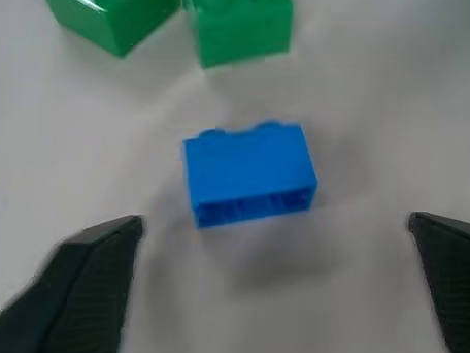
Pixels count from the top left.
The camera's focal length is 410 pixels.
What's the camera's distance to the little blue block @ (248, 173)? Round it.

It's roughly 10 centimeters from the lens.

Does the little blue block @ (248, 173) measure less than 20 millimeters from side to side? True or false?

False

